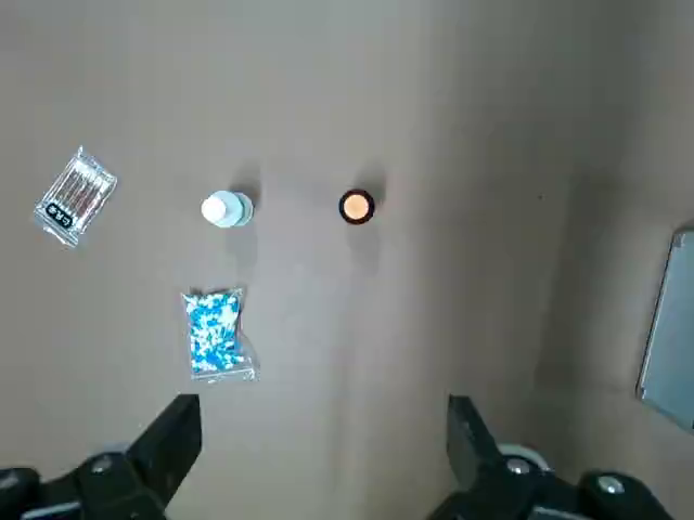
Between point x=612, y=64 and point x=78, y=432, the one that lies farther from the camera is point x=78, y=432.
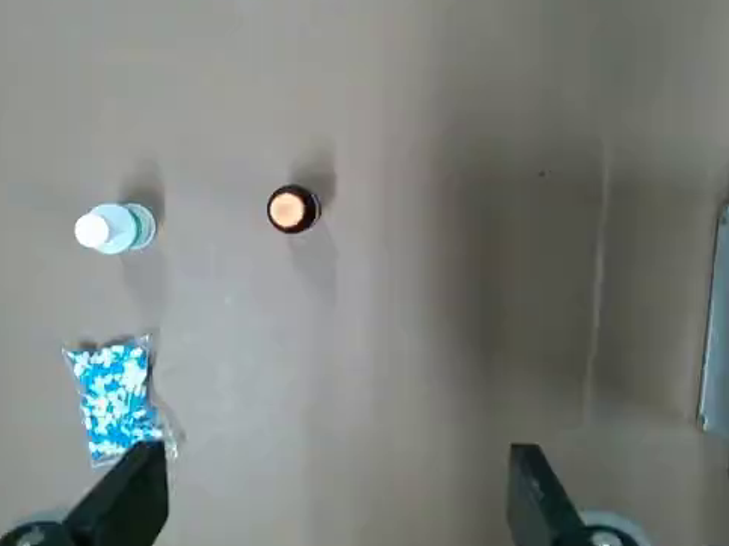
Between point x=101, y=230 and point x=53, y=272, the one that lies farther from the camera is point x=53, y=272.
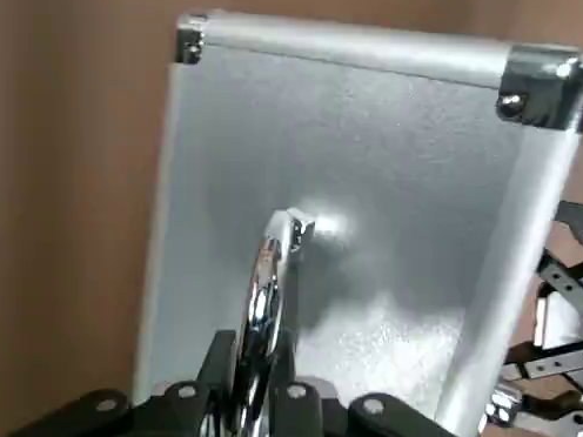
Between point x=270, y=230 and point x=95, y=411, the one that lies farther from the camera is point x=270, y=230.
